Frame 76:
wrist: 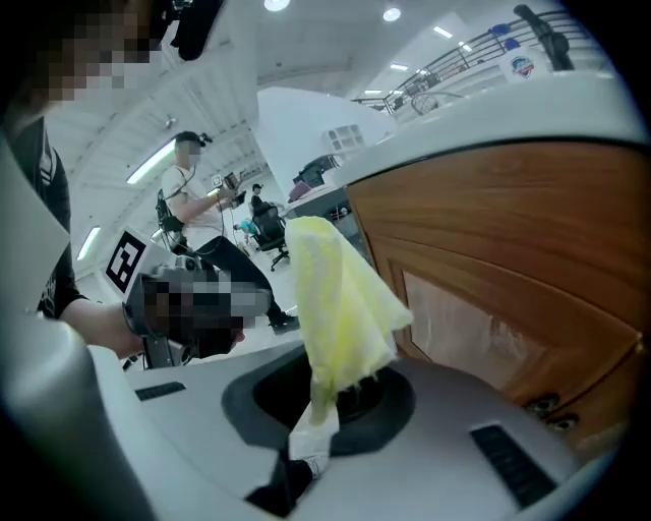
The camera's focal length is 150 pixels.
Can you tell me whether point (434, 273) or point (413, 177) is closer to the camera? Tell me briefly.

Point (413, 177).

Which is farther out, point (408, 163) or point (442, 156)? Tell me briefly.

Looks like point (408, 163).

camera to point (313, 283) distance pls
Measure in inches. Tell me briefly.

Depth: 3.0 inches.

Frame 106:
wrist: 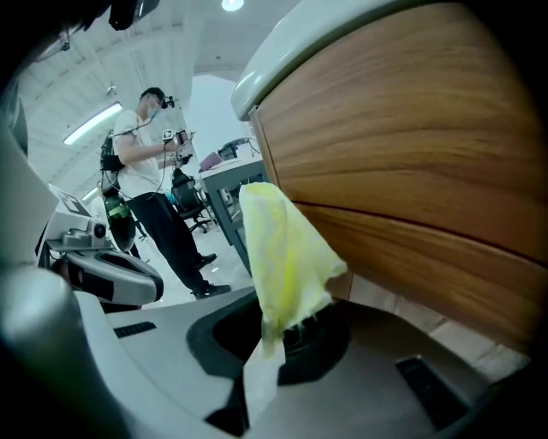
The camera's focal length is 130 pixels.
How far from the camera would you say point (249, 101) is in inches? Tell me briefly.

2.6 inches.

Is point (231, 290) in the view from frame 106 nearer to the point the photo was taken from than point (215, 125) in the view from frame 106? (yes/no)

yes

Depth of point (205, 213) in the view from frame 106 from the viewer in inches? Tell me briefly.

The depth is 106.3 inches.

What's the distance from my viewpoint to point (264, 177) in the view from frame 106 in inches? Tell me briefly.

31.7 inches from the camera.

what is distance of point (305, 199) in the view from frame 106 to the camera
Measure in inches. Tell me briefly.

3.2 inches.

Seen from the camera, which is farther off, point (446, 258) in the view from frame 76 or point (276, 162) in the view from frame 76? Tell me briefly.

The more distant is point (276, 162) in the view from frame 76.

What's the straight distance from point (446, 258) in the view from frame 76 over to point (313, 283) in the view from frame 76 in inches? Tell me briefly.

That's roughly 4.6 inches.

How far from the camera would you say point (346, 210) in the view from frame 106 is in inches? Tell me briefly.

2.4 inches from the camera.

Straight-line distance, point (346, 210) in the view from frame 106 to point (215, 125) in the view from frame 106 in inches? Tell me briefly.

Just about 132.5 inches.

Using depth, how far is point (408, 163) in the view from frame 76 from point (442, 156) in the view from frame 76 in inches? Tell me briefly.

~1.2 inches

